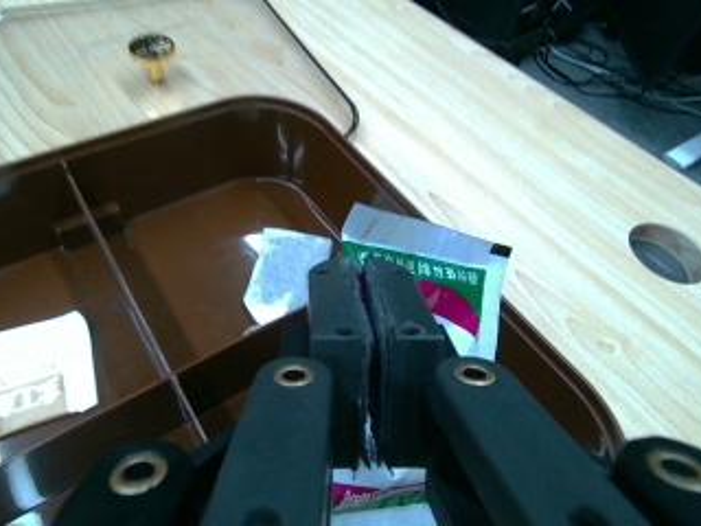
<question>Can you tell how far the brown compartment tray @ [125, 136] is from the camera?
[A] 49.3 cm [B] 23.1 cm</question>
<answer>[B] 23.1 cm</answer>
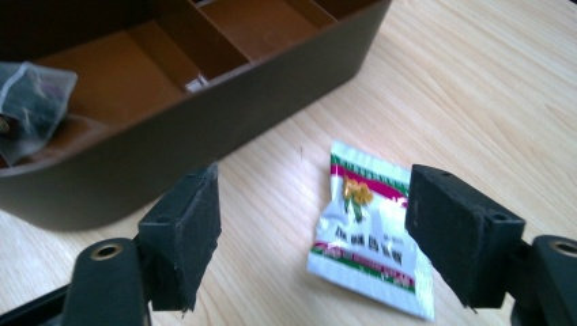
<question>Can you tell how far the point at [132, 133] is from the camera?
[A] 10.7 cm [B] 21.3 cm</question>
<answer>[A] 10.7 cm</answer>
